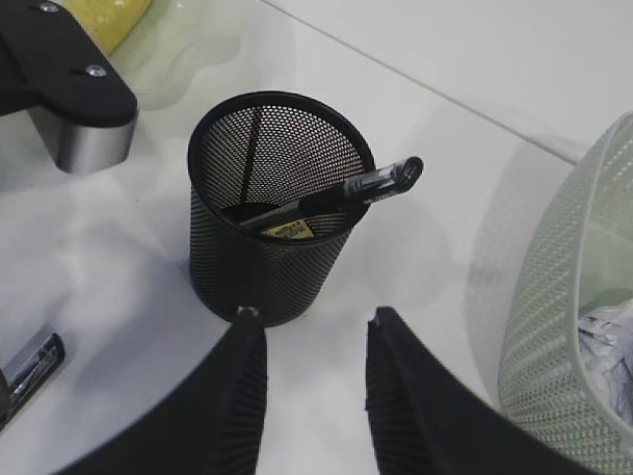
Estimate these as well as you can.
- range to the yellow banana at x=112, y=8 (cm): 34.3
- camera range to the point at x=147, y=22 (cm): 38.4
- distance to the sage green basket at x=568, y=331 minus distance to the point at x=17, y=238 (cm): -6.2
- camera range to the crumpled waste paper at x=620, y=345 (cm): 29.3
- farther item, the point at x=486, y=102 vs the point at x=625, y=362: point at x=486, y=102
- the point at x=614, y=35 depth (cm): 51.6
